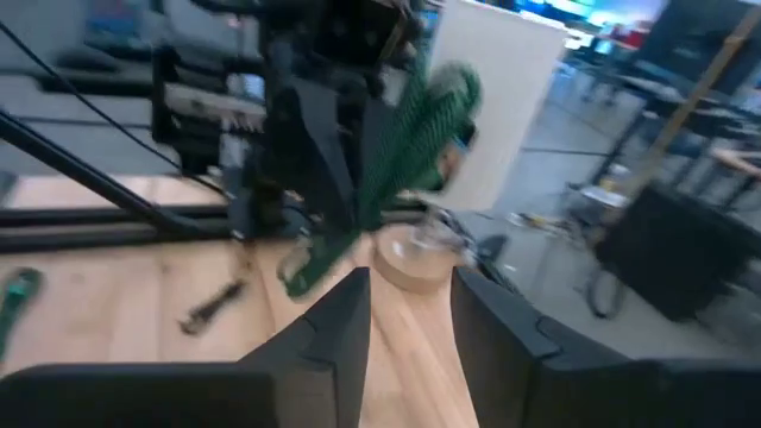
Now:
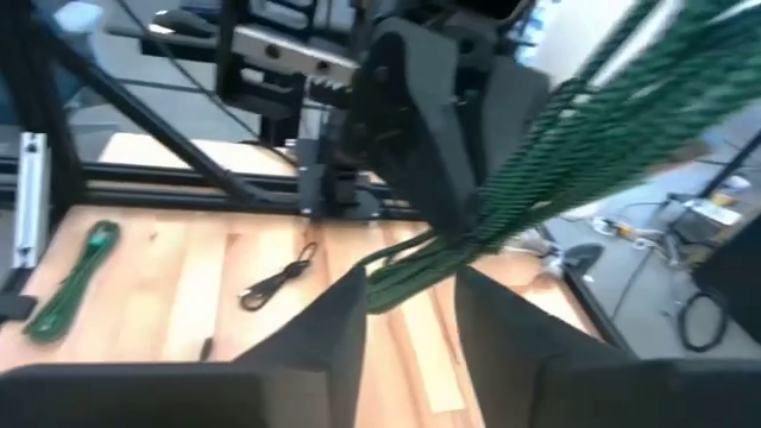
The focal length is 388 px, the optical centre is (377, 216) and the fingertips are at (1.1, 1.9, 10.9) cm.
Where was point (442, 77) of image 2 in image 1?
[327, 116]
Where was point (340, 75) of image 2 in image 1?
[253, 118]
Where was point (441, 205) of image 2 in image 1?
[333, 207]
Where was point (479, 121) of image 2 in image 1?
[359, 143]
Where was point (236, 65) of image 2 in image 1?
[169, 119]
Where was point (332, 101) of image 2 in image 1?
[247, 136]
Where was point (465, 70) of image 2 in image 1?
[349, 106]
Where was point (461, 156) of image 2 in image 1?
[345, 169]
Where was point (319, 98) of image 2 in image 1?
[236, 134]
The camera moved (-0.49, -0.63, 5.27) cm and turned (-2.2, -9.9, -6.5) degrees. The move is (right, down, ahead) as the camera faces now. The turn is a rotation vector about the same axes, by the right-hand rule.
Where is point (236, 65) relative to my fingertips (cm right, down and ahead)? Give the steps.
Match in image 1: (169, 119)
Lens distortion: small
Without the rotation = (169, 119) rotated by (2.2, 9.9, 6.5) degrees = (259, 92)
Disparity in y = 92 - 65 = 27 px
Pixels from centre = 92 - 216 = -124 px
Depth = (focal length × move down - pixels from centre × move ahead) / disparity = (388 × (-0.63) - (-124) × 5.27) / 27 = (-244.44 - (-653.48)) / 27 = 409.04 / 27 = 15.1 cm
Right of the camera = (x - centre x) × depth / focal length = (236 - 377) × 15.1 / 388 = -5.5 cm
Down from the camera = (y - centre y) × depth / focal length = (65 - 216) × 15.1 / 388 = -5.9 cm
Offset = (right, down, depth) - fingertips = (-5.5, -5.9, 15.1) - (1.1, 1.9, 10.9) = (-6.6, -7.8, 4.2) cm
Between the fingers? no
